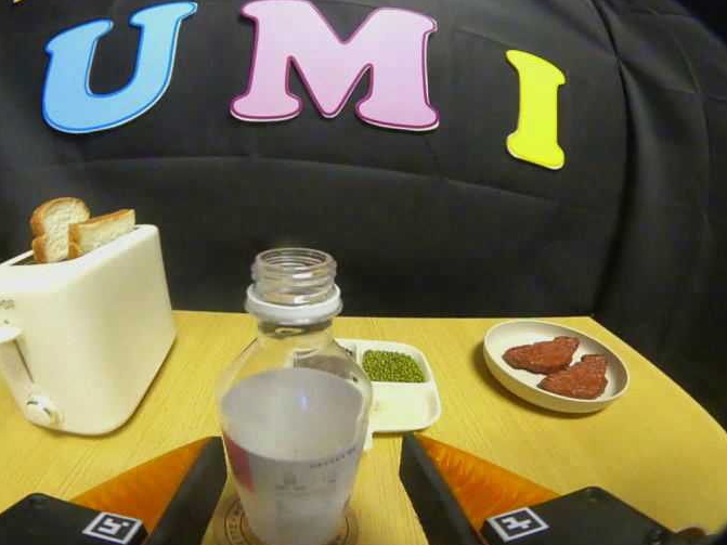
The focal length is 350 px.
Question: As seen in the photo, which lies farther from the camera: the surface at <271, 205> or the surface at <138, 259>?
Answer: surface at <271, 205>

Question: Between the surface at <519, 254> and the surface at <337, 171>, which is further from where the shot was taken?
Answer: surface at <519, 254>

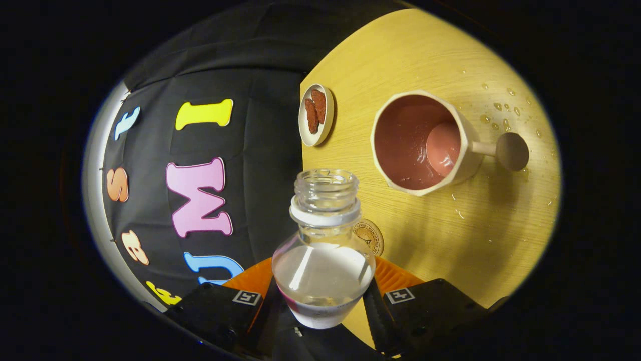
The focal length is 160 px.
Question: As seen in the photo, which lies farther from the camera: the surface at <369, 94> or the surface at <384, 134>?
Answer: surface at <369, 94>

Question: Between the surface at <365, 160> and the surface at <437, 213>, which is further from where the shot was taken?
Answer: surface at <365, 160>

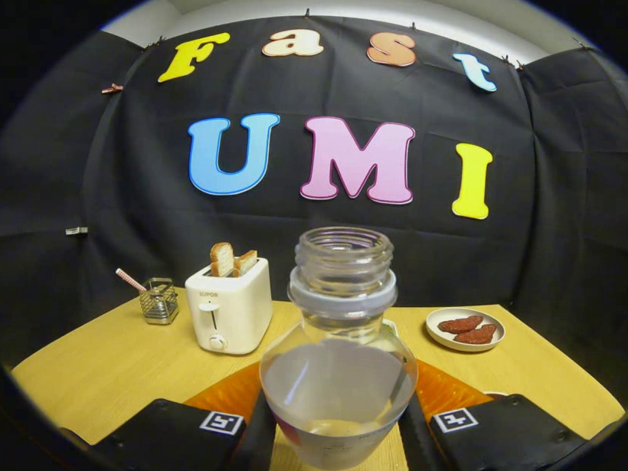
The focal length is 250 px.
Question: As seen in the photo, which lies farther from the camera: the surface at <247, 250> or the surface at <437, 328>?
Answer: surface at <247, 250>

Question: Between the surface at <168, 367> and the surface at <438, 397>, which is further from where the shot was taken?
Answer: surface at <168, 367>

